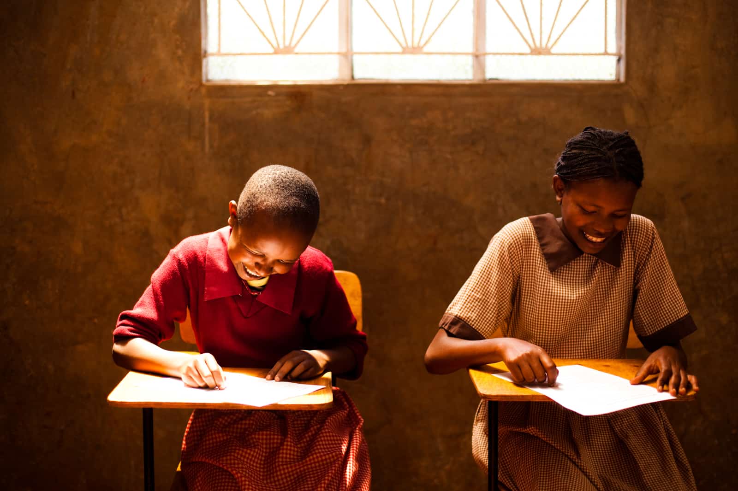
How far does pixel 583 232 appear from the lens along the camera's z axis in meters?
2.00

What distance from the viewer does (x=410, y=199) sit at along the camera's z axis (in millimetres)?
3010

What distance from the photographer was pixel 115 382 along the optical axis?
121 inches

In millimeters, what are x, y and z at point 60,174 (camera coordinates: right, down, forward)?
(-1407, -325, 3002)

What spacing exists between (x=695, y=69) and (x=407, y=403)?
2011 mm

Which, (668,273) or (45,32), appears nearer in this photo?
(668,273)

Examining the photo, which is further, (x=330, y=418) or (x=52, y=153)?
(x=52, y=153)

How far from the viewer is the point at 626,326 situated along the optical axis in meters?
2.14

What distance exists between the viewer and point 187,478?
5.70 feet

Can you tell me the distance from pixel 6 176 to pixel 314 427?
6.88 feet

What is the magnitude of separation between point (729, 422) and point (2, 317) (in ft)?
11.2

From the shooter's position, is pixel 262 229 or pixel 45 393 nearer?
pixel 262 229

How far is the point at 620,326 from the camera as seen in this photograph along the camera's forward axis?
2.11m

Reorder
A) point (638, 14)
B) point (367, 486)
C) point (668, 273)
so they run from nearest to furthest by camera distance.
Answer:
point (367, 486) → point (668, 273) → point (638, 14)

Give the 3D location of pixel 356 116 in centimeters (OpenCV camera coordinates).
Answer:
(-6, -58, 297)

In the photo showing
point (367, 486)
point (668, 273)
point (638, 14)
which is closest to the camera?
point (367, 486)

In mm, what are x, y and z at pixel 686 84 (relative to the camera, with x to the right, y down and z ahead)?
(1434, -728, 2971)

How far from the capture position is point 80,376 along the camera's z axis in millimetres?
3059

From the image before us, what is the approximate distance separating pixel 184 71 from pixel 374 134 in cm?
90

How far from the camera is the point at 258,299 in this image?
1966 millimetres

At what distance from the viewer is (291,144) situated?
9.76 ft

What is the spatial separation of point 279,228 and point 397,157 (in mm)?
1317

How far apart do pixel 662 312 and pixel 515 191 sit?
1081 millimetres
